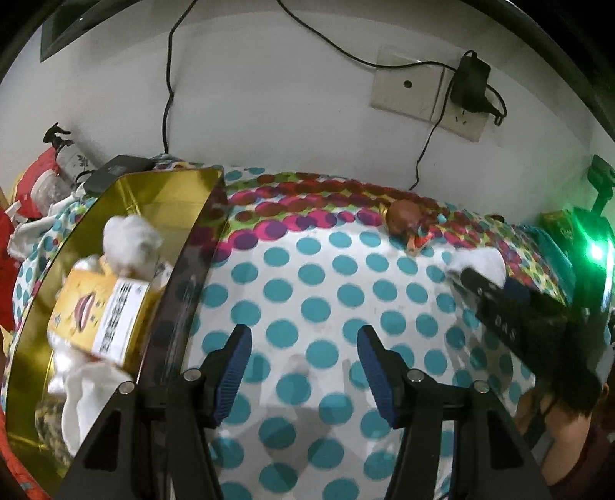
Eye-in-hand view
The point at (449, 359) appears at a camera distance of six inches.
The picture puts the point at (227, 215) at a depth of ten inches.
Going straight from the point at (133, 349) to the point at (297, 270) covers six inches.
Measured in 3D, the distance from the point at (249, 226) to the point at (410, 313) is seven inches.
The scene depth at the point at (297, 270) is eight inches.
